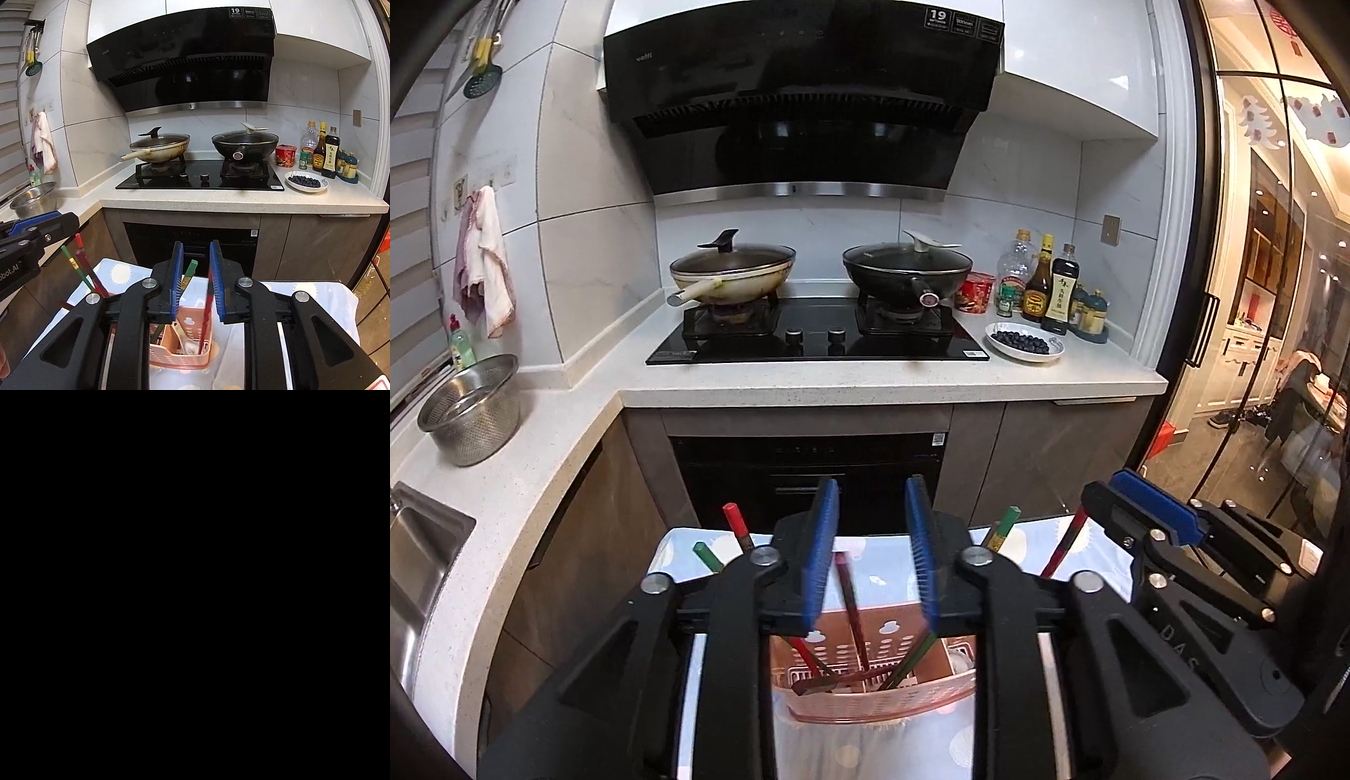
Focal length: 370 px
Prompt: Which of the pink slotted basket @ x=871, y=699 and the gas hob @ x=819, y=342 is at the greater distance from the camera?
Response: The gas hob.

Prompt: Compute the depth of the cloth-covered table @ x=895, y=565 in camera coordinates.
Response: 15.3 inches.

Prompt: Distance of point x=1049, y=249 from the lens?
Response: 38.0 inches.

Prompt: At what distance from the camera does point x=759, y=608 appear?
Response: 2.7 inches.

